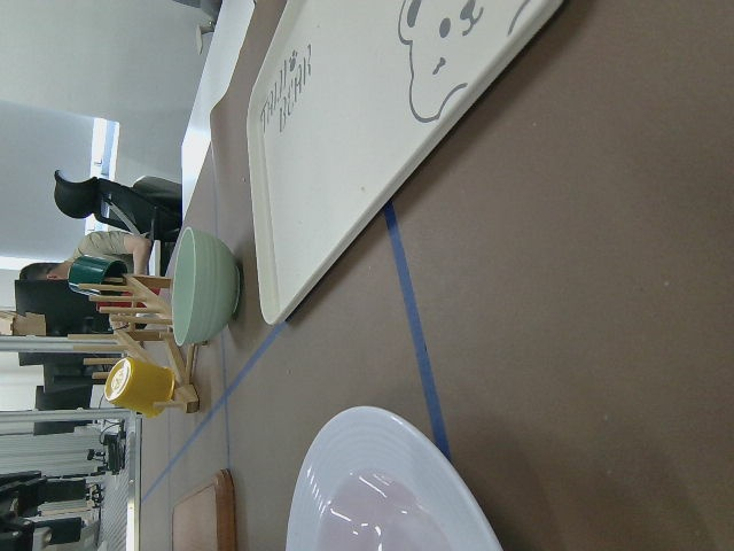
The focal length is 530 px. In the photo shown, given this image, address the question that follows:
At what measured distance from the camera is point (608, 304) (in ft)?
0.595

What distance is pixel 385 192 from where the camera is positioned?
11.87 inches

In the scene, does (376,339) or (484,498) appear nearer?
(484,498)

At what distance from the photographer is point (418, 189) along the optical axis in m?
0.291

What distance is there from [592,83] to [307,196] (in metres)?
0.269

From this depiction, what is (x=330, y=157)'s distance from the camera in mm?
393

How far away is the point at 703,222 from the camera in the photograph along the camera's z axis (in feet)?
0.510

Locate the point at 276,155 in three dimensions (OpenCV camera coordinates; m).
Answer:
(-0.086, -0.113, 0.505)

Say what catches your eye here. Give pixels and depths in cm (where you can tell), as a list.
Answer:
- pale-green bowl [205,300]: 55.2 cm
- yellow cup [134,386]: 72.9 cm
- dark green cup [96,273]: 86.6 cm
- bear drawing [460,46]: 26.3 cm
- cream tray [356,150]: 35.7 cm
- wooden rack [145,312]

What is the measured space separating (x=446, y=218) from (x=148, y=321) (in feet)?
1.911

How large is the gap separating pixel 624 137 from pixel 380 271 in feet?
0.550

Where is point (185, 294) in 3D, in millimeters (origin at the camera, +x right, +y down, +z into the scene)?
(-224, 26, 652)

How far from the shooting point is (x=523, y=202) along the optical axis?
221mm

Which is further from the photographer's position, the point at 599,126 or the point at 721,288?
the point at 599,126

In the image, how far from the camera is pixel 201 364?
746 mm

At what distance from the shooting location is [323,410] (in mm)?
376

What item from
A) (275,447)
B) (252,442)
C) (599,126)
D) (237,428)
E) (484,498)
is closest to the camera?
(599,126)

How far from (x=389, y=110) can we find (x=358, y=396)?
17.8 centimetres
